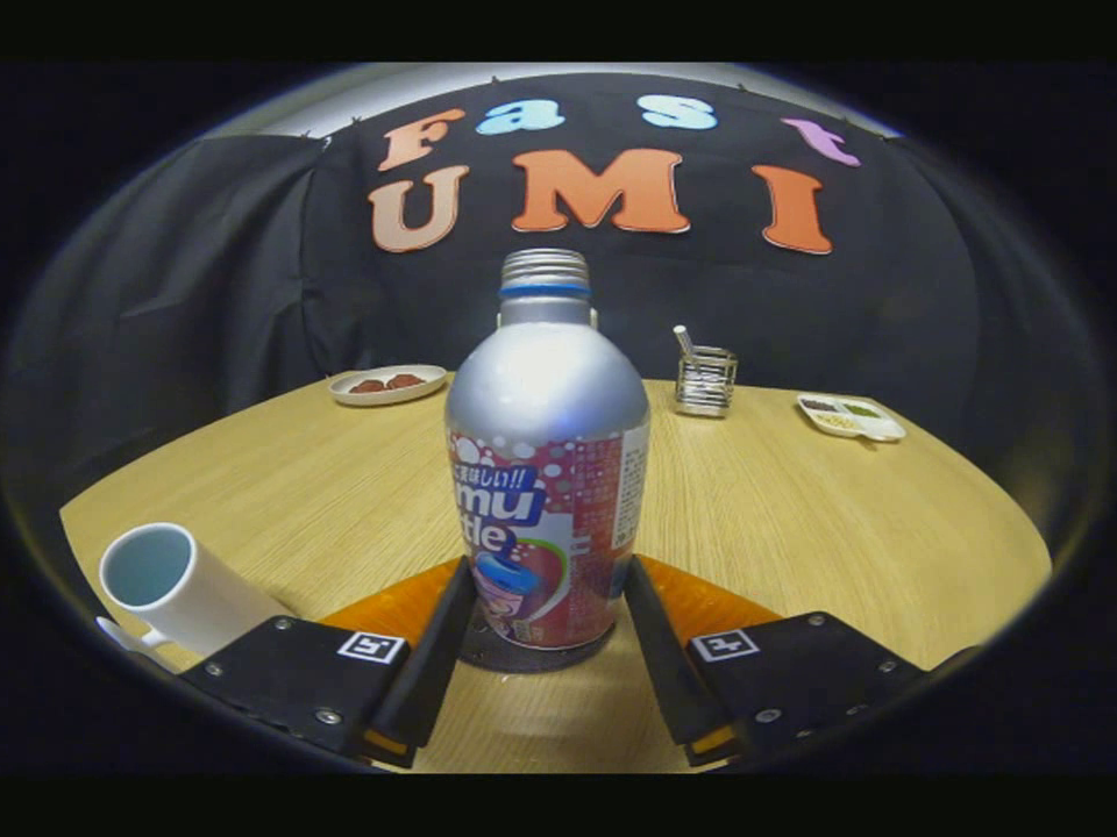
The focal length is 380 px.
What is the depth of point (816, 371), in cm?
63.6
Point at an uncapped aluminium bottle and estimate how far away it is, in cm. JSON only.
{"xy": [547, 465], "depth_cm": 10.0}
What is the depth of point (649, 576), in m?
0.125
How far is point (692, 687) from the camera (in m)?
0.057
